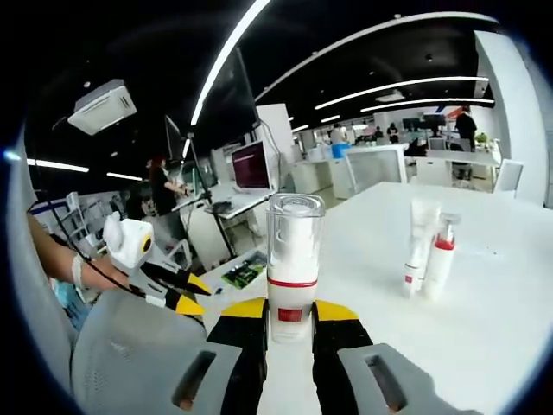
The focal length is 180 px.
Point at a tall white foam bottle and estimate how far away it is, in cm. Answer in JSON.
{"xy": [294, 268], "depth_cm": 9.4}
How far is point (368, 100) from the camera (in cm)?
456.3
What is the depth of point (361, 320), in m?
0.270
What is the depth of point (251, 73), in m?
2.606
